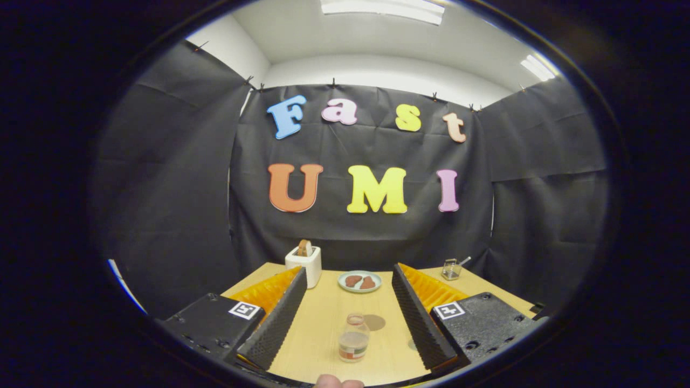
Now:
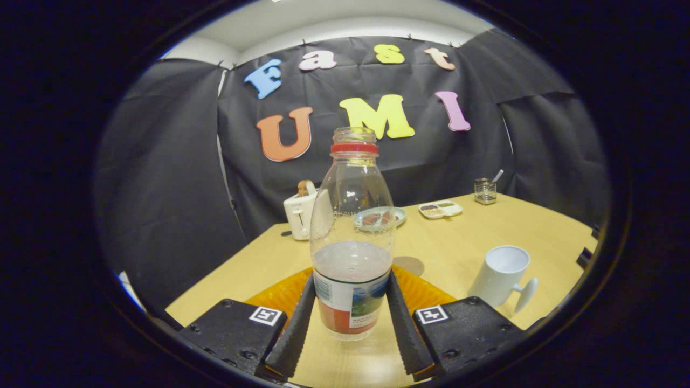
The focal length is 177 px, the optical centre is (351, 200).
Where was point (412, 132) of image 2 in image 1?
[404, 209]
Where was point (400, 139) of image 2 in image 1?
[393, 215]
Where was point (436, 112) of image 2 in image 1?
[432, 191]
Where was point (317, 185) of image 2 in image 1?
[313, 243]
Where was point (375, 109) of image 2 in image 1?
[378, 181]
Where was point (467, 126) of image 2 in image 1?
[455, 207]
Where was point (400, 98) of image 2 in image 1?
[403, 173]
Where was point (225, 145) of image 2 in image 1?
[234, 177]
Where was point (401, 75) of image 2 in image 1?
[412, 145]
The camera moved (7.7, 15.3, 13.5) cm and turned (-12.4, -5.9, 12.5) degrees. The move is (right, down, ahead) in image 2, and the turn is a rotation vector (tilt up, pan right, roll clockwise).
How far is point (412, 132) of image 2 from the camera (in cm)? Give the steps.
Match in image 1: (404, 209)
Lens distortion: too large to triangulate
Depth: about 76.3 cm
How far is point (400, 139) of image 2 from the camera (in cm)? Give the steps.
Match in image 1: (393, 215)
Lens distortion: too large to triangulate
Depth: about 77.2 cm
